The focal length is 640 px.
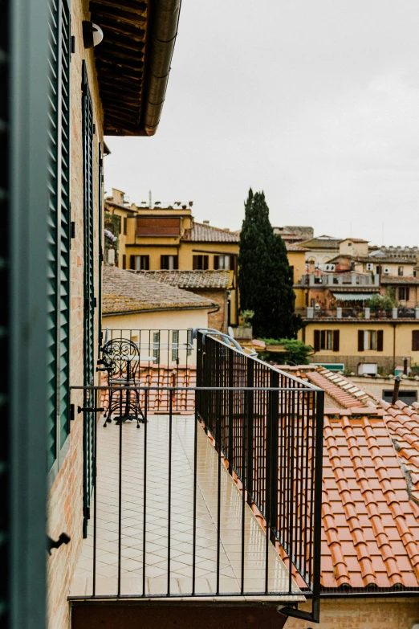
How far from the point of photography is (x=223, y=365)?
6.12 metres

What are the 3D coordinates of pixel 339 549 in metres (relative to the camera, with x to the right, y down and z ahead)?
(1.28, 2.31, 6.34)

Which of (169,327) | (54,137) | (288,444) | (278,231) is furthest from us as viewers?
(278,231)

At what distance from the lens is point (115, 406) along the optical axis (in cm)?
825

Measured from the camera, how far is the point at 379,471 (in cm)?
760

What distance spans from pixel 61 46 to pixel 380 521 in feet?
18.9

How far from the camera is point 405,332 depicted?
46.6m

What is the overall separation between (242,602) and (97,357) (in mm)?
3778

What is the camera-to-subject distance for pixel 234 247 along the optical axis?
47938 millimetres

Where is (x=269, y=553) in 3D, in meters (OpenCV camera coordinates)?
(0.37, 1.46, 3.93)

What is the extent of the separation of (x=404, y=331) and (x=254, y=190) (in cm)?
1497

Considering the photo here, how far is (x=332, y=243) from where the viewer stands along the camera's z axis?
2692 inches

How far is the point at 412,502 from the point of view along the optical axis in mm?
7152

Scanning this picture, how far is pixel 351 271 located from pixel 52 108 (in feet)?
184

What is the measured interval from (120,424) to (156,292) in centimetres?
1832

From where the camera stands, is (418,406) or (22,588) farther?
(418,406)

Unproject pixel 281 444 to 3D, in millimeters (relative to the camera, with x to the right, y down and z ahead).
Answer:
(477, 864, 4270)

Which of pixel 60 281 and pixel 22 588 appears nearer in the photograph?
pixel 22 588

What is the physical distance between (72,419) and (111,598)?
0.95 m

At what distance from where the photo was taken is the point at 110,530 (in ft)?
13.9

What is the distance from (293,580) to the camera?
3.57 metres

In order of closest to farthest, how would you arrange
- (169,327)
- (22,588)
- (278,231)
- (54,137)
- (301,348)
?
(22,588) < (54,137) < (169,327) < (301,348) < (278,231)

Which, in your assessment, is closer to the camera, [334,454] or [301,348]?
[334,454]
